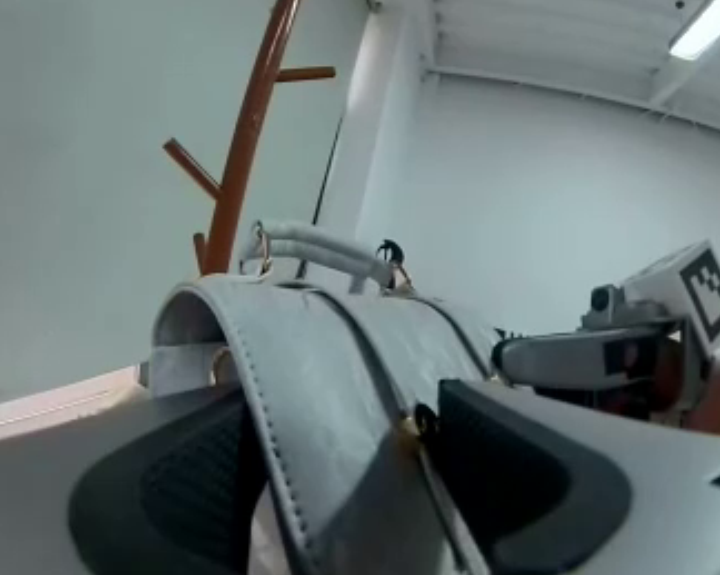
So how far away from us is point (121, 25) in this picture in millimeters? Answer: 471 mm.
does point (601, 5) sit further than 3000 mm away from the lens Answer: No.
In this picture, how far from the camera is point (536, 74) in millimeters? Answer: 2168 mm.
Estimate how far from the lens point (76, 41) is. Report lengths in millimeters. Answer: 406 mm.
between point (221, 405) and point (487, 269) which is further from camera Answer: Point (487, 269).
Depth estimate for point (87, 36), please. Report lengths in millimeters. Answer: 421 mm.
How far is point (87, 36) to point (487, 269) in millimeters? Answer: 2639 mm.
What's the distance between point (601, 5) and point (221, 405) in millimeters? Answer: 2624 mm.
